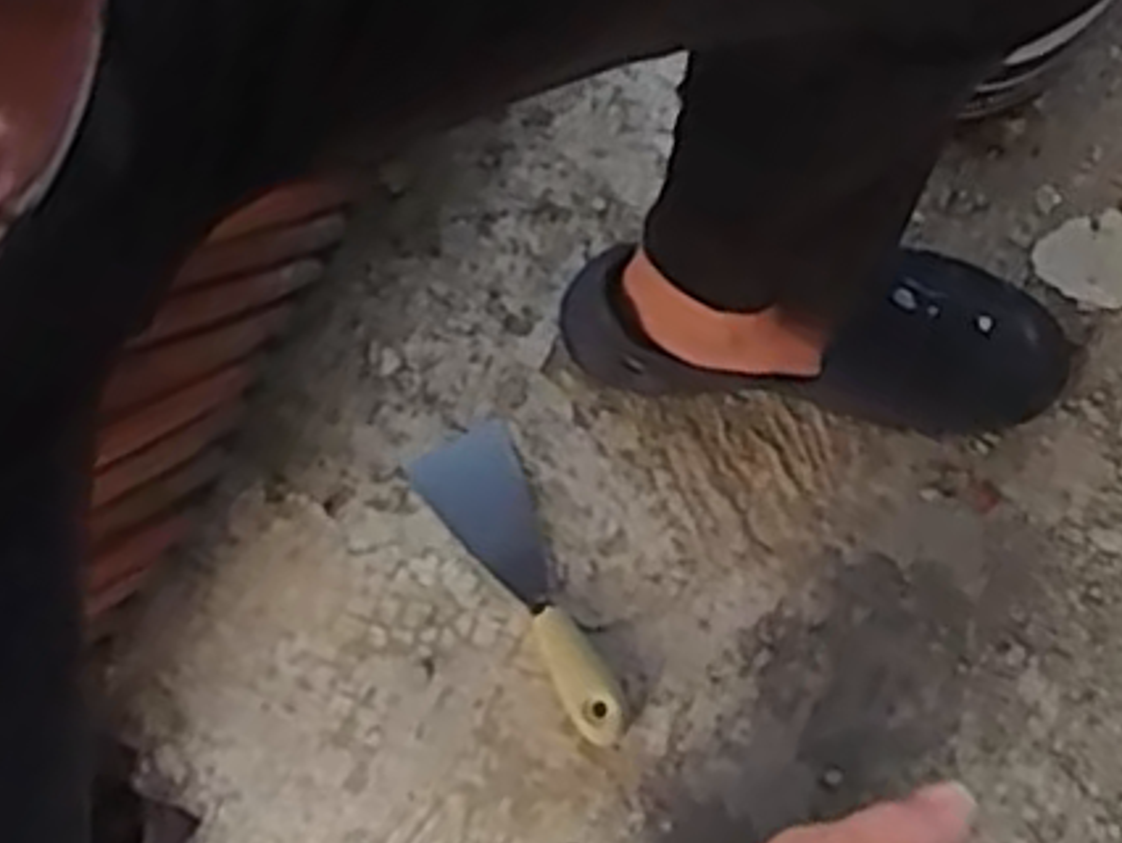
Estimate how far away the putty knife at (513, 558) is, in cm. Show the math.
Edge pixels: (443, 440), (630, 720)
Real size across the line of sight ≈ 19.4 cm
Apparent size = √((630 − 443)² + (720 − 440)²) = 337 px
Focal length ≈ 1470 px
Depth = focal length × real size / apparent size = 1470 × 19.4 / 337 = 84.6 cm
